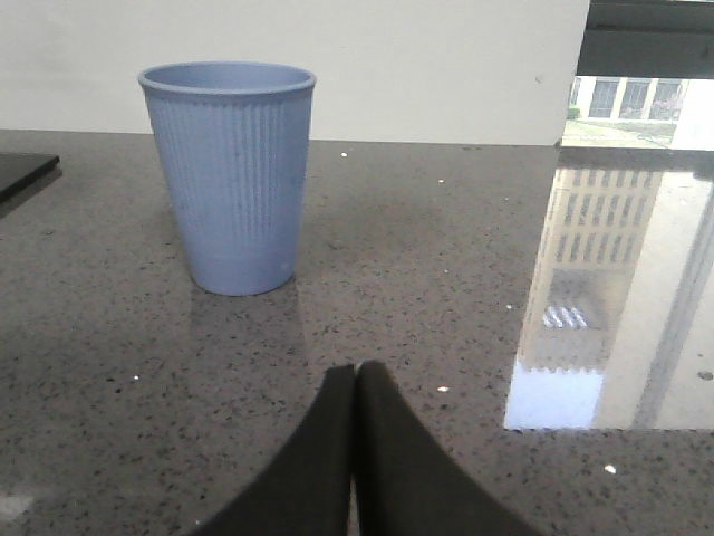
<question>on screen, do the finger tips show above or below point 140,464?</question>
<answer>above</answer>
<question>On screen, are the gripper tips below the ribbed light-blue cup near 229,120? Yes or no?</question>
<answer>yes</answer>
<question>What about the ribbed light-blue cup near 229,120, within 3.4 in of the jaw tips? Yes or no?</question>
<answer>no</answer>
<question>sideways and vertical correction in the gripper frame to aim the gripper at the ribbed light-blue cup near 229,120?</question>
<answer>2.2 in to the left / 1.7 in up</answer>
